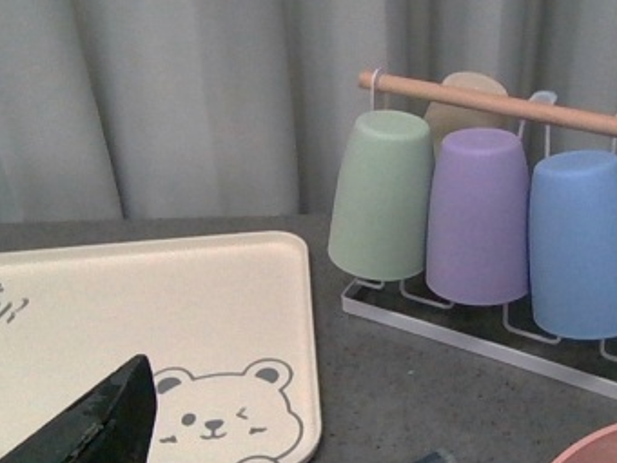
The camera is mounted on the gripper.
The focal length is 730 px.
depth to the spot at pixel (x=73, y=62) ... 26 inches
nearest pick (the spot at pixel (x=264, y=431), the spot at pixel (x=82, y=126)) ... the spot at pixel (x=264, y=431)
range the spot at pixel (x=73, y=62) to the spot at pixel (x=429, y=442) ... 17 inches
